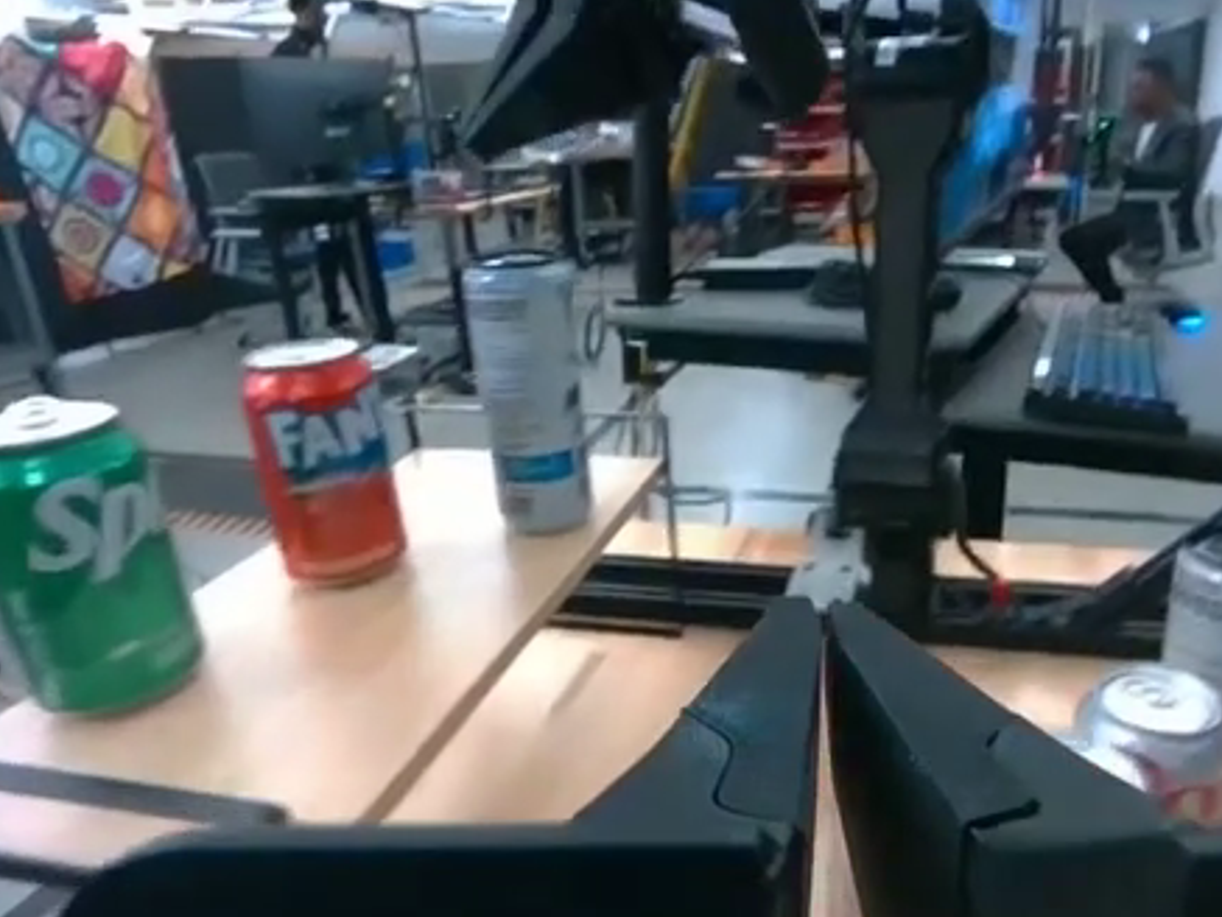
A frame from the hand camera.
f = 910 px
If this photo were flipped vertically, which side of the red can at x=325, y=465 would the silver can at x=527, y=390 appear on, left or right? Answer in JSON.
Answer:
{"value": "right"}
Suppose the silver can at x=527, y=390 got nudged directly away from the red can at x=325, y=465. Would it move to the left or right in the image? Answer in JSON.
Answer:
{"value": "right"}
